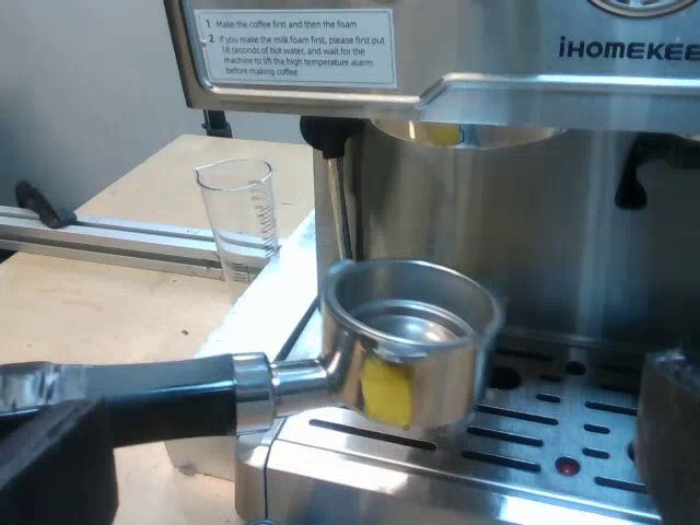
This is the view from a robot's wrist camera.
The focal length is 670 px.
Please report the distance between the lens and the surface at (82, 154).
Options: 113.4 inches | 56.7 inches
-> 56.7 inches
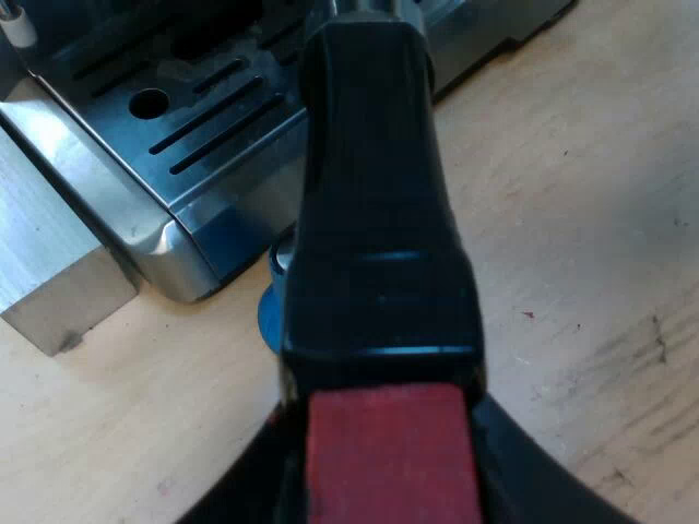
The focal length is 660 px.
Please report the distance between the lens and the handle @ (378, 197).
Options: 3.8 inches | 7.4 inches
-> 3.8 inches
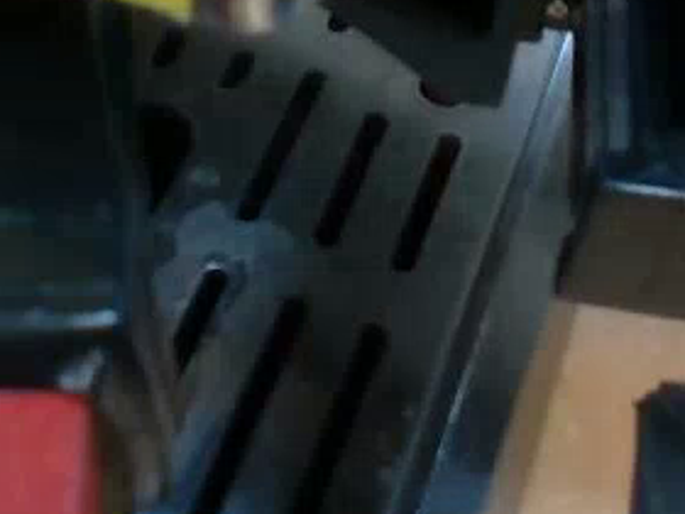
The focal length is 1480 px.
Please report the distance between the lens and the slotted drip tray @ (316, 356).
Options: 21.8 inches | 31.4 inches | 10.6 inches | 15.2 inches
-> 10.6 inches
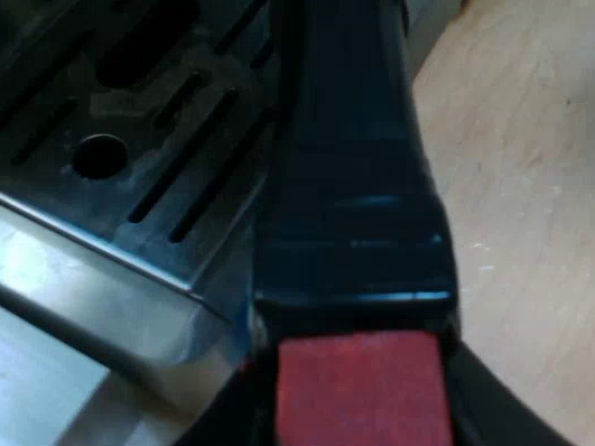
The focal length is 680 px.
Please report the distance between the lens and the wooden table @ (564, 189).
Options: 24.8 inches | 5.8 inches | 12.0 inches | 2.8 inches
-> 12.0 inches
